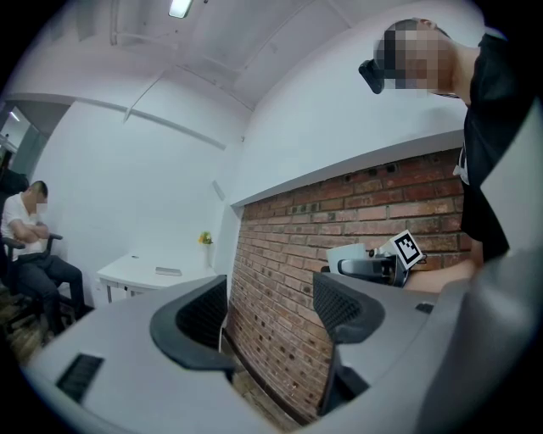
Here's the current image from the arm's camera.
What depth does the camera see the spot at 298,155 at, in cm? 62.4 centimeters or so.
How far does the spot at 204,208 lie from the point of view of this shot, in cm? Roughly 125.5 centimeters from the viewpoint.
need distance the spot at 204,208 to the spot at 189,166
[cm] Straight line: 47.5 centimeters.
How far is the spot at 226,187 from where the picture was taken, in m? Its depth is about 1.267 meters.
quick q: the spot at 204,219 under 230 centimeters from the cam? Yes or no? yes
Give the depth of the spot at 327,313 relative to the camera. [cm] Its depth is about 7.0 centimeters.
